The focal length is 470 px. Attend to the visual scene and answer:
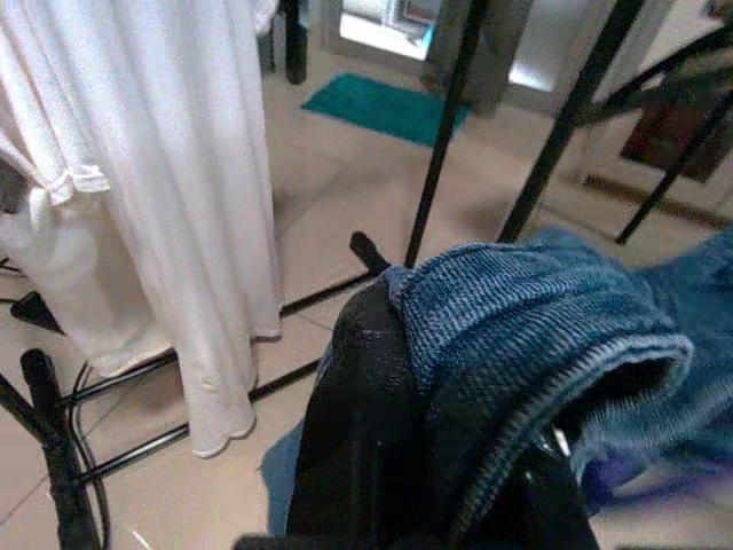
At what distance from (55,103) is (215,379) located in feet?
1.23

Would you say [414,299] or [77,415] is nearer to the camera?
[414,299]

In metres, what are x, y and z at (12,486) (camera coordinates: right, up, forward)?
(-0.515, -0.304, 0.666)

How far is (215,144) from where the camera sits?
1.728 ft

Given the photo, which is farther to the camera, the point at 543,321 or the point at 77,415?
the point at 77,415

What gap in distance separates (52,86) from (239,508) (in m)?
0.61

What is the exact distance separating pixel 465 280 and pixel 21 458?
34.12 inches

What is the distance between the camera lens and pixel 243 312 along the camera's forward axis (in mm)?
699

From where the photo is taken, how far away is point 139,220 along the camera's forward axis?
40.0 centimetres

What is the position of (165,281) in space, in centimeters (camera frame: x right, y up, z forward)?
(-20.3, -0.6, 45.9)

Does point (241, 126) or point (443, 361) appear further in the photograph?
point (241, 126)

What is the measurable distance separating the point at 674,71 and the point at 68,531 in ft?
3.16

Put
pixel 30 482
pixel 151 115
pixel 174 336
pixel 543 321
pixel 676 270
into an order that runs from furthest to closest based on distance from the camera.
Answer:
pixel 30 482 → pixel 174 336 → pixel 151 115 → pixel 676 270 → pixel 543 321

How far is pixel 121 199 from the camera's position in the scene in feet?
1.24

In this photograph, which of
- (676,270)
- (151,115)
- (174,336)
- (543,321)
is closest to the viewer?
(543,321)

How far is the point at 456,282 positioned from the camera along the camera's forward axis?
6.7 centimetres

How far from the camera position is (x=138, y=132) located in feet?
1.21

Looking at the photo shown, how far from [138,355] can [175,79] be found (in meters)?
0.32

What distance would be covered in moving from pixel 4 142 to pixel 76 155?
4.3cm

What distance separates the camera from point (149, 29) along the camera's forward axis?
36.9cm

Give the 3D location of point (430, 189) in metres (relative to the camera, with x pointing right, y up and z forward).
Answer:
(0.099, 0.141, 0.768)

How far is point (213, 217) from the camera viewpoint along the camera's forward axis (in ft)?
1.72

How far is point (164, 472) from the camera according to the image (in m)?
0.71
